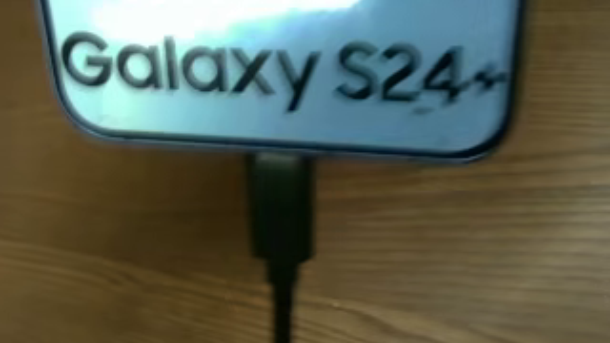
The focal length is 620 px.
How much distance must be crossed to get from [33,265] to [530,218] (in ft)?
1.312

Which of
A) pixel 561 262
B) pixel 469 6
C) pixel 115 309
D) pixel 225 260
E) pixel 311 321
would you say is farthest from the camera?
pixel 115 309

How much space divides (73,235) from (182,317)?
12.9cm

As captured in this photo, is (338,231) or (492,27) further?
(338,231)

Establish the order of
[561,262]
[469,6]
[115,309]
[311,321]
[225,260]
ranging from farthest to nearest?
[115,309], [225,260], [311,321], [561,262], [469,6]

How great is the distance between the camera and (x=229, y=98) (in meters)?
0.097

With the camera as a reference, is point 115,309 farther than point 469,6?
Yes

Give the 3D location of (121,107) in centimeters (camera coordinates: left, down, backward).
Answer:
(2.9, -1.0, -10.1)

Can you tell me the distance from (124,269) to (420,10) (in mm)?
440

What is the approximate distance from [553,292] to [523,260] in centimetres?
2.5

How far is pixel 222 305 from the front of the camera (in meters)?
0.443

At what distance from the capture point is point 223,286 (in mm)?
445

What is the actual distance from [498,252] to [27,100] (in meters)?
0.439

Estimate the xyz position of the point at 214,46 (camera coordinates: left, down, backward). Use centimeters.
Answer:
(1.4, -1.9, -9.4)

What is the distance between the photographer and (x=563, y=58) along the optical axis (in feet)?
1.231

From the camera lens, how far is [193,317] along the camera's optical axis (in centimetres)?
45.1

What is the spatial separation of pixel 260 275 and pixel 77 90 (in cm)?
34.3

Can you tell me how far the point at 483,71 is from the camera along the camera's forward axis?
88 mm

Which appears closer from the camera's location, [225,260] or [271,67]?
[271,67]

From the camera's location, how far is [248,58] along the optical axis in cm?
9.4

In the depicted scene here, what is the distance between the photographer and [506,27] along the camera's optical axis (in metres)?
0.085

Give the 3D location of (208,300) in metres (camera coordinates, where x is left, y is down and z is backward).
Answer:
(0.068, 0.092, -0.449)

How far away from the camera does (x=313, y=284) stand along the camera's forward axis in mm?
415
